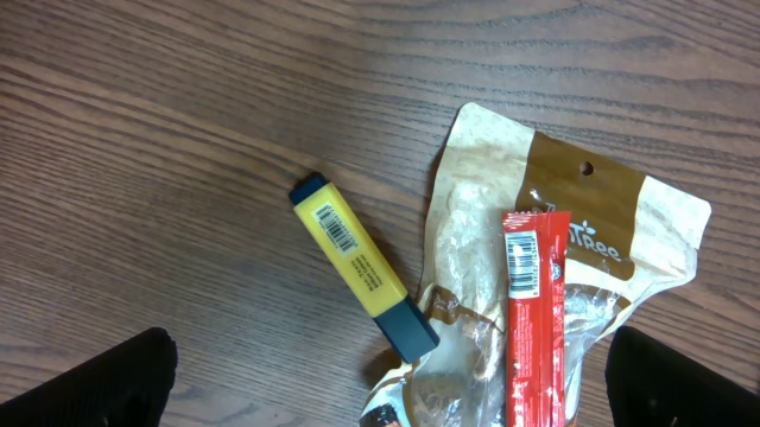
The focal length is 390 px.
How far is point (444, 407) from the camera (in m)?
0.216
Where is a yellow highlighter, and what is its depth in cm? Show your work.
Location: (323, 211)
Endpoints: (303, 182), (422, 355)
Size in pixels = sqrt((422 - 303)^2 + (355 - 182)^2) = 210 px
Real size ≈ 11.6 cm
Depth = focal length * real size / size in pixels = 390 * 11.6 / 210 = 21.5 cm
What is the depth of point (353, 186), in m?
0.218
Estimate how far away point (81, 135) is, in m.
0.209
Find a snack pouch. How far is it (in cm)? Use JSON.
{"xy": [511, 170], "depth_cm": 20.3}
